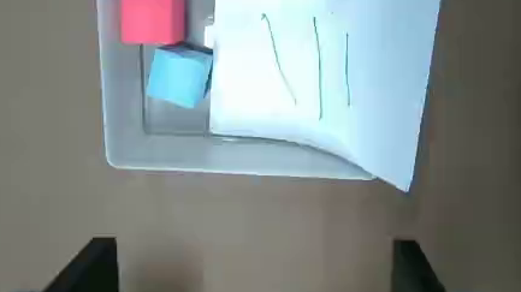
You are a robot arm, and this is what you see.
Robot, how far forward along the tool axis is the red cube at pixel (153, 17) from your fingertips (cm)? around 40 centimeters
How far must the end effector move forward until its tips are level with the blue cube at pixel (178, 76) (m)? around 0.41 meters
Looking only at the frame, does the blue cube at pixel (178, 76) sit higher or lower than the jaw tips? higher
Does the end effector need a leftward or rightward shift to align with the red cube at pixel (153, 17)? left
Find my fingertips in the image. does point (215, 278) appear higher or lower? lower
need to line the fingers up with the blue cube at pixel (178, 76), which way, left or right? left
